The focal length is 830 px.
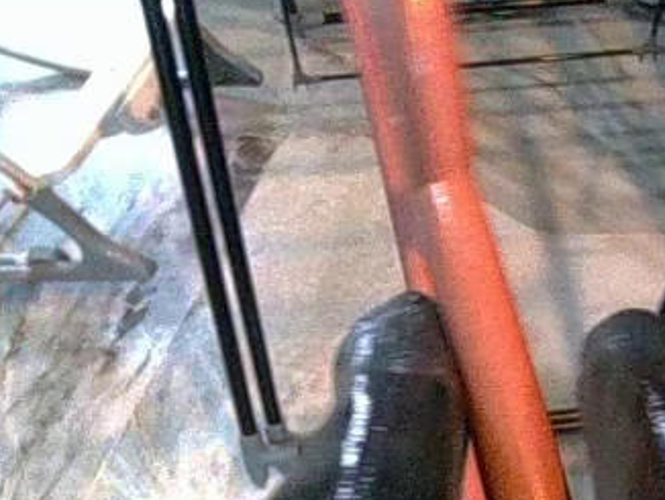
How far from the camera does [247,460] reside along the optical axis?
81.9 centimetres

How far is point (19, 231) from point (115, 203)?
12.0 centimetres

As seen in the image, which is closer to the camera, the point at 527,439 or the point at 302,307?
the point at 527,439

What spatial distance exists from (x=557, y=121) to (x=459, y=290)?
1098 millimetres

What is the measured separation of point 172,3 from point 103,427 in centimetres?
48.2

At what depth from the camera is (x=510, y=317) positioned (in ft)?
0.30

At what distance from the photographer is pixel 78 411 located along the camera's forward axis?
942 millimetres

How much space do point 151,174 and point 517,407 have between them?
112.1 centimetres

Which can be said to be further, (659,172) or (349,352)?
(659,172)

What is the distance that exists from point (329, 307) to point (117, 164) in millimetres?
394

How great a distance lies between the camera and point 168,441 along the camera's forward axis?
90.1cm

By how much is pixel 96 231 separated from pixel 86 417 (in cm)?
20.2

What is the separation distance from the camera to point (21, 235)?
3.638ft

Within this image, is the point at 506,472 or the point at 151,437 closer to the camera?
the point at 506,472

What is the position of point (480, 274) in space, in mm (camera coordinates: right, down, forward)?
(17, 3, 94)

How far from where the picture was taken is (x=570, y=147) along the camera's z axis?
109.9 cm

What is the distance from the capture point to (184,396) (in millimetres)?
934

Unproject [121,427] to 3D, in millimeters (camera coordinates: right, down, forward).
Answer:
(-225, 193, 921)

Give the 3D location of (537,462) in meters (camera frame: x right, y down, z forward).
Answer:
(0.021, 0.022, 0.081)

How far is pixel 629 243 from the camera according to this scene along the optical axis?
98.2 cm

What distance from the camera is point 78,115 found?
0.99m
